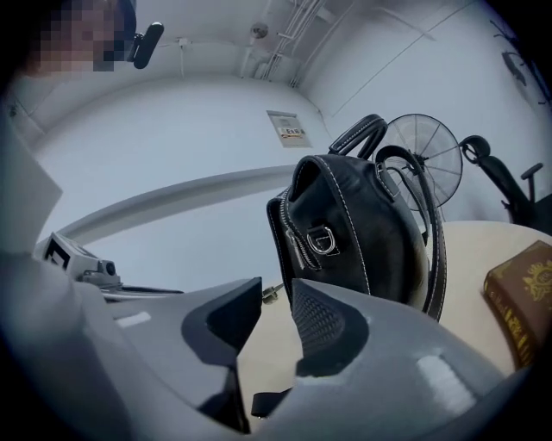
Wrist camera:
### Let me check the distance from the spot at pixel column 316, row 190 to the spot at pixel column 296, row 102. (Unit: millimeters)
2052 mm

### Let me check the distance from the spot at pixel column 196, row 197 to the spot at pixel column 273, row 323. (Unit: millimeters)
951 mm

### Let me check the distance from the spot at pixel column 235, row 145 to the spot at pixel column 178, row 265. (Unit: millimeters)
1008 mm

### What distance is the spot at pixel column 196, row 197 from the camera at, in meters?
0.892 m

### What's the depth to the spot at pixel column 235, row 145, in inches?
38.1 in

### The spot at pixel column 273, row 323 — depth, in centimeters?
28.1 cm

